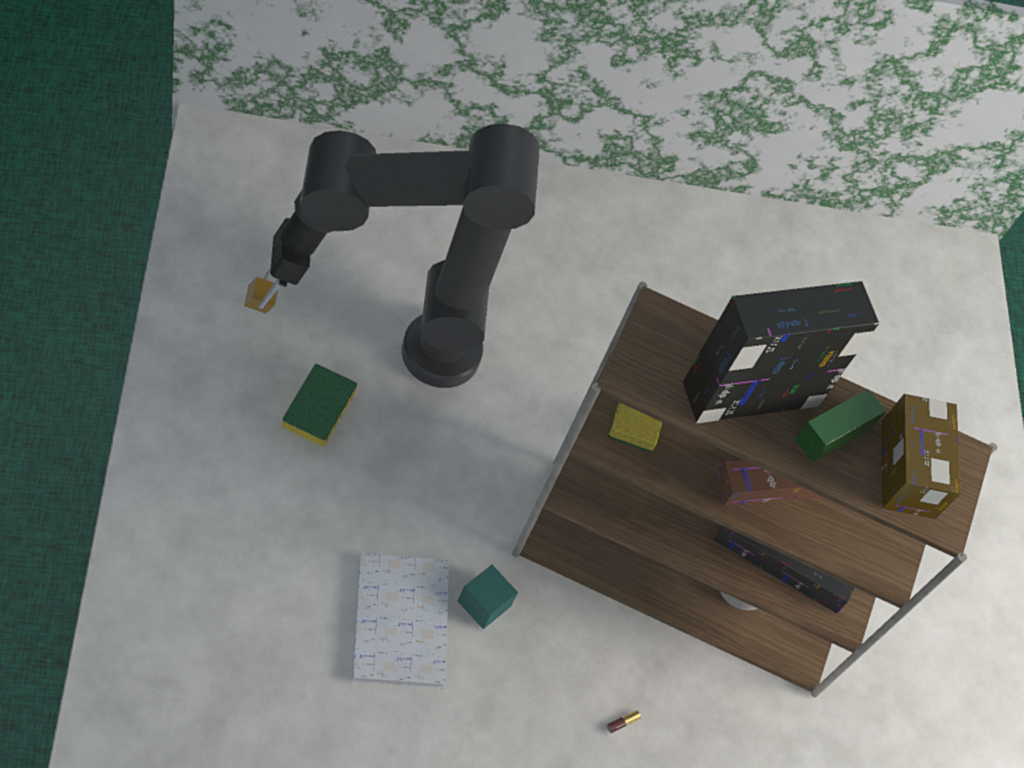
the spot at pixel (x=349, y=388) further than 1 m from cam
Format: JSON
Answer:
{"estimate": true}
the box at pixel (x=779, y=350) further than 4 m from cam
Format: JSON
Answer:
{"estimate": false}
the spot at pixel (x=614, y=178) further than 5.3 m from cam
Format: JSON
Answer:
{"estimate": false}
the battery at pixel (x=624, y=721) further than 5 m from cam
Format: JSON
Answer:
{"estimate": false}
